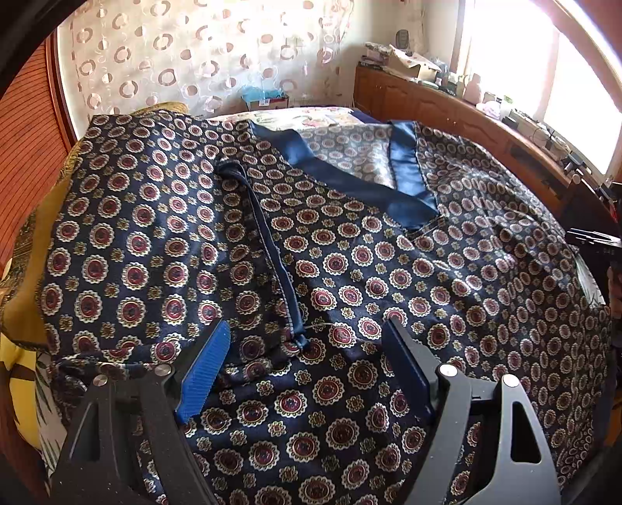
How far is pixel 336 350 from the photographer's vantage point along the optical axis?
0.358ft

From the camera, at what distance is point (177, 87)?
1.22m

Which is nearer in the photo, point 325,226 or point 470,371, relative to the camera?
point 470,371

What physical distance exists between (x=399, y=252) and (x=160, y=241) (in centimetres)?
15.1

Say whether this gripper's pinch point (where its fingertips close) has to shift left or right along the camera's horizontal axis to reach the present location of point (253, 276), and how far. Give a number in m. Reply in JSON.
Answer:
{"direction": "left", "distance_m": 0.030}

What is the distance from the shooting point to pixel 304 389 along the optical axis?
0.331ft

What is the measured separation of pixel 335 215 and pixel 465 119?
4.583 feet

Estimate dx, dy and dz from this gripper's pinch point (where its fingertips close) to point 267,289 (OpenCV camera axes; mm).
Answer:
(-21, -20, 1)

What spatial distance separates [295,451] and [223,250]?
0.12 metres

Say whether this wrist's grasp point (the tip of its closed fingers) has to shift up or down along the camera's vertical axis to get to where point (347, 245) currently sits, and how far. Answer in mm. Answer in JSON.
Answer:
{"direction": "up", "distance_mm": 45}

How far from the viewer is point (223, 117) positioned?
1.02 m

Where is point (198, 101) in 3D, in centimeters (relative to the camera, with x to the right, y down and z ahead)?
(-78.9, -119.3, 137.1)

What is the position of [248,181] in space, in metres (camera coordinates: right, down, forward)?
(-0.048, -0.068, 0.194)

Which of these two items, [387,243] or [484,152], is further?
[484,152]

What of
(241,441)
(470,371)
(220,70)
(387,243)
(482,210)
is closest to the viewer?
(241,441)

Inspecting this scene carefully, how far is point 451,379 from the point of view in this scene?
0.06 m

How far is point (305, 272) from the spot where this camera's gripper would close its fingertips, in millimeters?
30

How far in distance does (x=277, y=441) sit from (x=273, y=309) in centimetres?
6.7

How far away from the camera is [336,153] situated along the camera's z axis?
0.24 meters

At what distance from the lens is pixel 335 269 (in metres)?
0.14

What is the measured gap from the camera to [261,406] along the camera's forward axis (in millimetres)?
95

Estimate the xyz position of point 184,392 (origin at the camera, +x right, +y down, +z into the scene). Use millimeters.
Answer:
(-38, 41, 61)

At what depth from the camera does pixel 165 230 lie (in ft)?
0.41

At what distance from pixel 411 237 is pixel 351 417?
13.1 cm

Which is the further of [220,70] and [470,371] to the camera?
[220,70]

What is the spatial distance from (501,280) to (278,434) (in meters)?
0.18

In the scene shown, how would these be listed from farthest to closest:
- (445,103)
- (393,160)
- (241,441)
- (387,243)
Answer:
(445,103) → (393,160) → (387,243) → (241,441)
